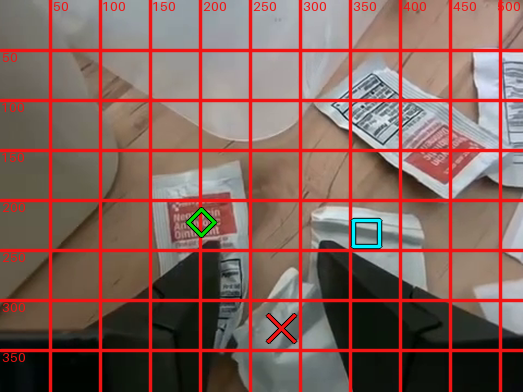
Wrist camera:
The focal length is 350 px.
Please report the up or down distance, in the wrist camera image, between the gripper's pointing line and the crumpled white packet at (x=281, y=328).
Down 1.3 cm

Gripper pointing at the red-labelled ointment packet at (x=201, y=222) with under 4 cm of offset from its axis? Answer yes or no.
Yes

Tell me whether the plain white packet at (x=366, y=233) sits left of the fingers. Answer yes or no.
No

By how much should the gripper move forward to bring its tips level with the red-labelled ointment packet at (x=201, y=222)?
0.8 cm

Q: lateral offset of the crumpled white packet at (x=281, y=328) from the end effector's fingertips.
Right 0.2 cm

